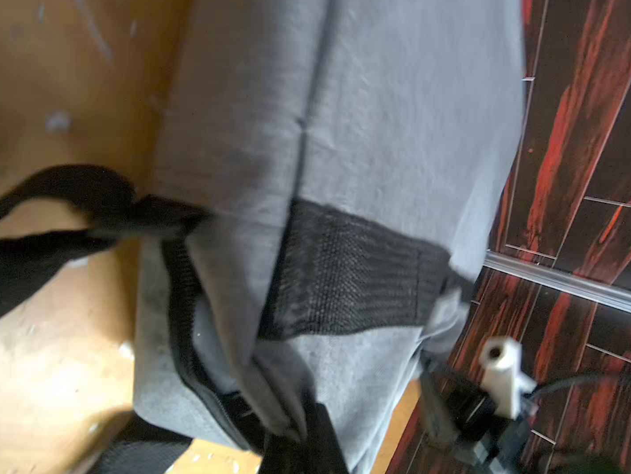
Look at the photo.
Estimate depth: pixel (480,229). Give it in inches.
Depth: 11.8 inches.

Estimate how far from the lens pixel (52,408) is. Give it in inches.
That's 4.4 inches.

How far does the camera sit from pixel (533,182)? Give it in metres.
Depth: 0.638 metres.

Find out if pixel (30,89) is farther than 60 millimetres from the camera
Yes.

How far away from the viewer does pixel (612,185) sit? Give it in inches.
21.9 inches, roughly.

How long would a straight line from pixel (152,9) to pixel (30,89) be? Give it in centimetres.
Looks like 5.0 centimetres.

